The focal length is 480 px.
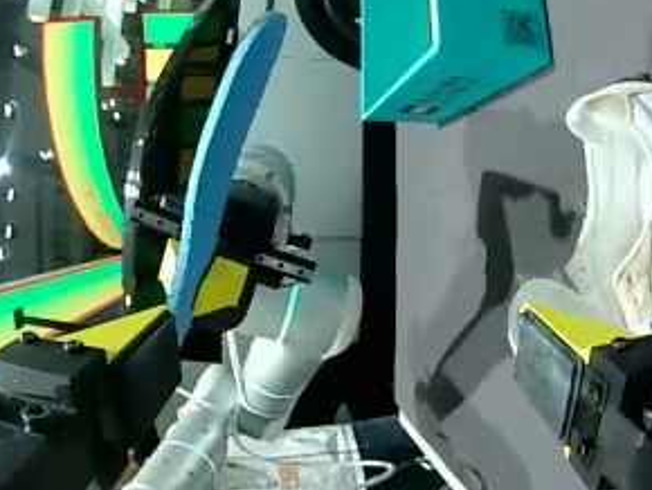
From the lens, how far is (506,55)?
0.446m

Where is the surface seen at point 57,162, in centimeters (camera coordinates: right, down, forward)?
(-391.1, -100.7, 608.4)

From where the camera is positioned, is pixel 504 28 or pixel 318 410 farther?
pixel 318 410

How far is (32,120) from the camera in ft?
19.143

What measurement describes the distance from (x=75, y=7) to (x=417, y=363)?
739.1cm

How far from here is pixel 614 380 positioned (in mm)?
67

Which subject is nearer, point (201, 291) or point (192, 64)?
point (201, 291)

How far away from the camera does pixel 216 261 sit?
0.817ft

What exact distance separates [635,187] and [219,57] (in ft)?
9.084

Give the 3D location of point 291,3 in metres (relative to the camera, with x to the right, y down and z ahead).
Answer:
(-0.228, -1.466, 2.647)

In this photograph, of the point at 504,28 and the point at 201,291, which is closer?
the point at 201,291

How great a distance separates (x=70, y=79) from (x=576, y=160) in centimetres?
694.5

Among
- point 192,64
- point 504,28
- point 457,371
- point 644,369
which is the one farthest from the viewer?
point 192,64

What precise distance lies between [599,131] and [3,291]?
7422 millimetres

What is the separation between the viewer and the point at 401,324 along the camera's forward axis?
3.534 feet

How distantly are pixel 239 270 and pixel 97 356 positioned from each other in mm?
180

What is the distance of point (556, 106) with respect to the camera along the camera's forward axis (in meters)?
0.453

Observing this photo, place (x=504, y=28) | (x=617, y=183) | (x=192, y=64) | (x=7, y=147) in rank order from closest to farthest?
(x=617, y=183), (x=504, y=28), (x=192, y=64), (x=7, y=147)

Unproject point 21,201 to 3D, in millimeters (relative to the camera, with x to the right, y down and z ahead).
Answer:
(-4514, -417, 6041)

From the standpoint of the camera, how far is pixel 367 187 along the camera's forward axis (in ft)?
9.222

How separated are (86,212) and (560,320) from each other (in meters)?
7.106

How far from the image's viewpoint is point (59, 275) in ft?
20.733

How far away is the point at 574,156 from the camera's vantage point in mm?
433
